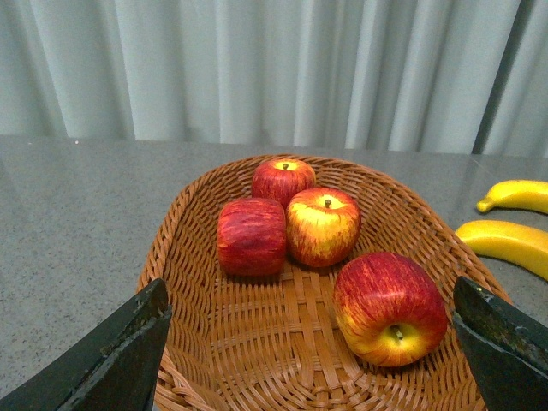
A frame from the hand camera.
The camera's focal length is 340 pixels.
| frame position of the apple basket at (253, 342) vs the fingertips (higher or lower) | lower |
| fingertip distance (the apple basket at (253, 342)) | 17 cm |
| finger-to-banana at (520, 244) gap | 34 cm |
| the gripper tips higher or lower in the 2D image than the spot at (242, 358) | higher |
